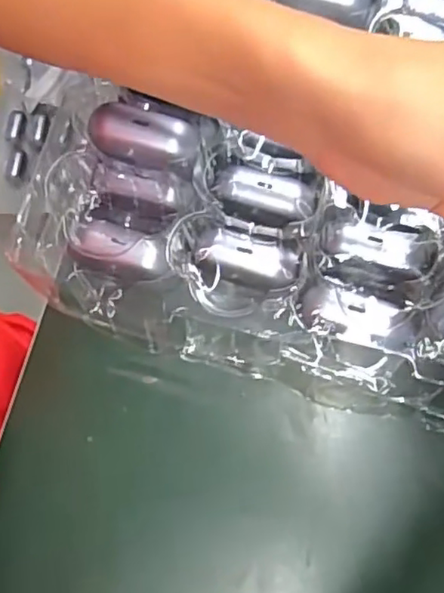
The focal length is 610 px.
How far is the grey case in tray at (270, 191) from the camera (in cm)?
34.0
